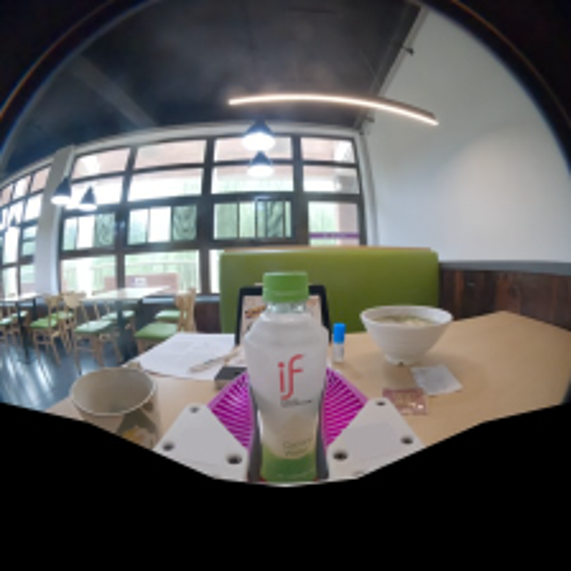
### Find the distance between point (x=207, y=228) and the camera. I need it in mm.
2917 millimetres

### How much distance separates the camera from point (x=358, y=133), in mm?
2754 millimetres

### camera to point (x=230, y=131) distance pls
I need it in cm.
274 centimetres

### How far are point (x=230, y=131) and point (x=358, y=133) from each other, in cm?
197 centimetres

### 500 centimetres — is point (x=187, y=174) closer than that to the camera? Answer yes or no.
yes

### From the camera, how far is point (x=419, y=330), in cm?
31 centimetres

